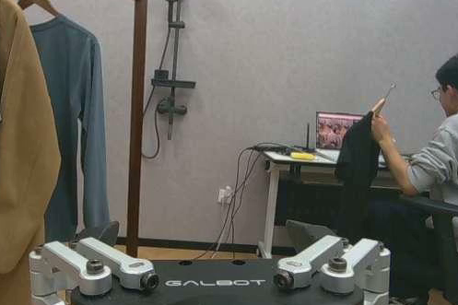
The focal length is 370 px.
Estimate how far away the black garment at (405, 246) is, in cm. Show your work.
Physical size ≈ 44.8 cm
Endpoints: (386, 202), (426, 295)
Size in pixels = √((426 - 386)² + (295 - 202)²) = 101 px
Depth = focal length × physical size / size in pixels = 370 × 44.8 / 101 = 164.1 cm
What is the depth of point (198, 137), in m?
2.42
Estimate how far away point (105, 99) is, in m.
2.38
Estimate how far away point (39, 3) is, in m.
1.12
